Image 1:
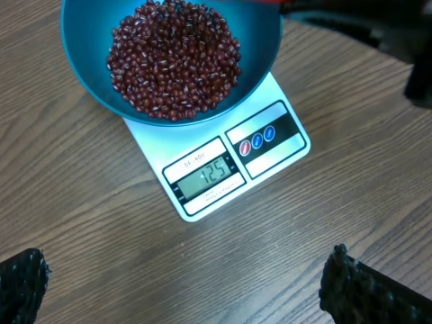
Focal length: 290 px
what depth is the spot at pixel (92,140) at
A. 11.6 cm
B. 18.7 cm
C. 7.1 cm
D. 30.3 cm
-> D.
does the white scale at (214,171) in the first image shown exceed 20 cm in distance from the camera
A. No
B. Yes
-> B.
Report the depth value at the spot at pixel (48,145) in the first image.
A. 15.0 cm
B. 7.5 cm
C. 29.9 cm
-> C.
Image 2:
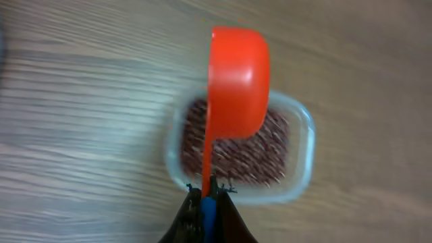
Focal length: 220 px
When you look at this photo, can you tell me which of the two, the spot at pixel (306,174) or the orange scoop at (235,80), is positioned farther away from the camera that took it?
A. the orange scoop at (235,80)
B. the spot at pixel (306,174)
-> B.
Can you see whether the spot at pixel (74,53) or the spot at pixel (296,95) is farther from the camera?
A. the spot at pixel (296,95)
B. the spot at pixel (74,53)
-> A.
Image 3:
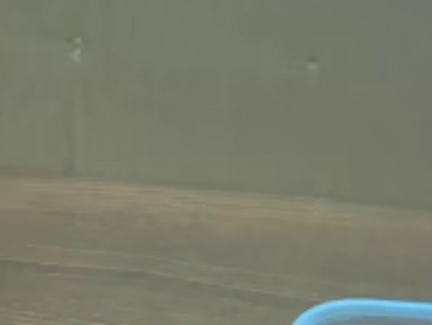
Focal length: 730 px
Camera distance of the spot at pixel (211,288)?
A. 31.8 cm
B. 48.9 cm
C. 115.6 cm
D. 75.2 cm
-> B.
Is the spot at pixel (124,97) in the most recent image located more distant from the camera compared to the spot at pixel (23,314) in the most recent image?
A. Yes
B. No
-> A.
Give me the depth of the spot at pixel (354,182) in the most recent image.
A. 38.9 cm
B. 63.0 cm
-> B.
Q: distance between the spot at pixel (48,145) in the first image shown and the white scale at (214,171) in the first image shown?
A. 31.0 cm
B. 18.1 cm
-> B.
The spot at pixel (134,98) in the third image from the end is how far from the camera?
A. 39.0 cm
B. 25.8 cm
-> B.
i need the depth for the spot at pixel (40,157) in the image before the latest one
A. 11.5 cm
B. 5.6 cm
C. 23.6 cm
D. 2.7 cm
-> C.
